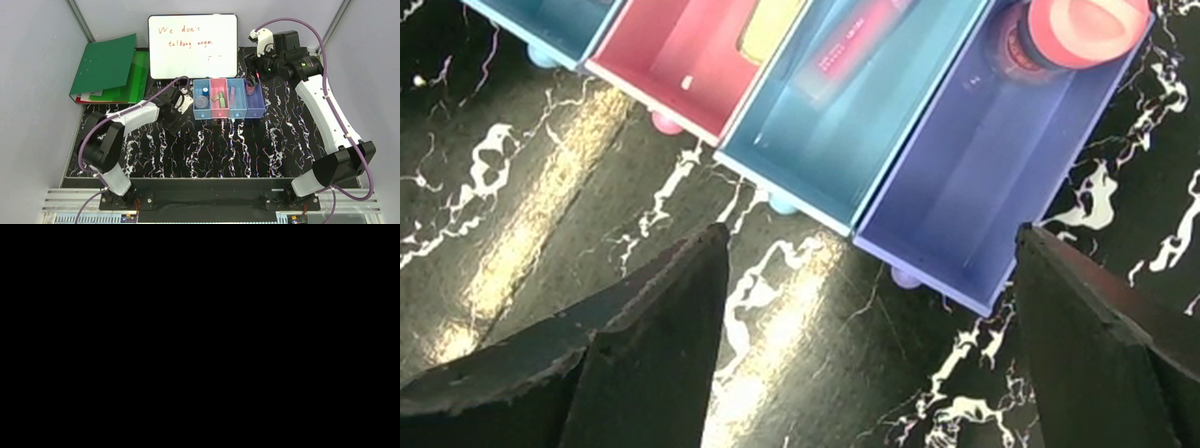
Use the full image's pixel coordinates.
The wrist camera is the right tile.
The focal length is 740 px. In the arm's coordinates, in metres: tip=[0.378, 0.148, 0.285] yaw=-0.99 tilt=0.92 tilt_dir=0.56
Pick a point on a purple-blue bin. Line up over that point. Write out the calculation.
Purple-blue bin: pixel (970, 186)
Spot straight below the gripper: (864, 211)
Gap right in the image: about 0.061 m
Gap up in the image: about 0.011 m
Image right, in the arm's axes = (cos(yaw), sin(yaw)) = (cos(-0.99), sin(-0.99)) = (0.549, -0.836)
Image up, in the arm's axes = (-sin(yaw), cos(yaw)) = (0.836, 0.549)
Move = gap right * image right + gap up * image up = 0.061 * (0.549, -0.836) + 0.011 * (0.836, 0.549) = (0.043, -0.045) m
New position = tip + move = (0.378, 0.148) + (0.043, -0.045) = (0.421, 0.103) m
Distance to move = sqrt(0.043^2 + (-0.045)^2) = 0.062 m
Lined up before moving (within 0.02 m)? 0.062 >= 0.02, so no
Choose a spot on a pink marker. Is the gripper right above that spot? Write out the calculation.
Pink marker: pixel (877, 10)
Spot straight below the gripper: (864, 211)
Gap right in the image: about 0.009 m
Gap up in the image: about 0.109 m
Image right, in the arm's axes = (cos(yaw), sin(yaw)) = (cos(-0.99), sin(-0.99)) = (0.549, -0.836)
Image up, in the arm's axes = (-sin(yaw), cos(yaw)) = (0.836, 0.549)
Move = gap right * image right + gap up * image up = 0.009 * (0.549, -0.836) + 0.109 * (0.836, 0.549) = (0.096, 0.052) m
New position = tip + move = (0.378, 0.148) + (0.096, 0.052) = (0.474, 0.200) m
Distance to move = sqrt(0.096^2 + 0.052^2) = 0.109 m
Lined up (within 0.02 m)? 0.109 >= 0.02, so no
